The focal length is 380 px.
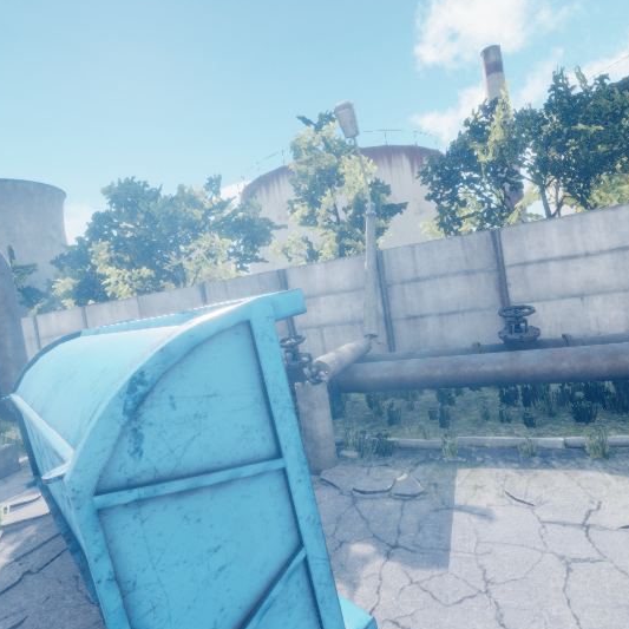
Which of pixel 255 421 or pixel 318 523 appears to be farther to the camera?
pixel 318 523

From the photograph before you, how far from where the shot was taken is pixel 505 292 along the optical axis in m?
8.92

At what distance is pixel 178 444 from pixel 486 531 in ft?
11.9

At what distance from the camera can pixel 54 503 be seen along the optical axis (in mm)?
4949

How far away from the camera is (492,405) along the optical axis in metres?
7.77

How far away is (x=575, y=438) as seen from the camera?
5486mm

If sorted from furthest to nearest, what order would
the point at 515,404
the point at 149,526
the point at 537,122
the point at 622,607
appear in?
the point at 537,122
the point at 515,404
the point at 622,607
the point at 149,526

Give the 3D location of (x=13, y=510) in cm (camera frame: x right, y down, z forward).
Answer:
(-504, 328, 657)

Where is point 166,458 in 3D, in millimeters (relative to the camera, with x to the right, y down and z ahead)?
(-796, 778, 2089)

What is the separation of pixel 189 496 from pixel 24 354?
912 cm

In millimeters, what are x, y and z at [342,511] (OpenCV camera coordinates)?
(371, 2527, 4897)

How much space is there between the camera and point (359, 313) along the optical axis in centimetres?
1044

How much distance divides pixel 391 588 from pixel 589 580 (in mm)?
1710

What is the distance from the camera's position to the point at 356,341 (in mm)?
8263

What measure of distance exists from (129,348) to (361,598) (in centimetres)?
305

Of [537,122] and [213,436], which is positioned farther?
[537,122]

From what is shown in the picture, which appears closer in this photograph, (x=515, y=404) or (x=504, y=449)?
(x=504, y=449)

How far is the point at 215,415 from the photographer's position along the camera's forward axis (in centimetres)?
229

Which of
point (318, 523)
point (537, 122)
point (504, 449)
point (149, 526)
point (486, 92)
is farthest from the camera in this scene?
point (486, 92)

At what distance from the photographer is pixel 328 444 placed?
235 inches

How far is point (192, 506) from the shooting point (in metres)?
2.17

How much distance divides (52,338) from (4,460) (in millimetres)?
8619

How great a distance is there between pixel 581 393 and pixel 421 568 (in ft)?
19.5
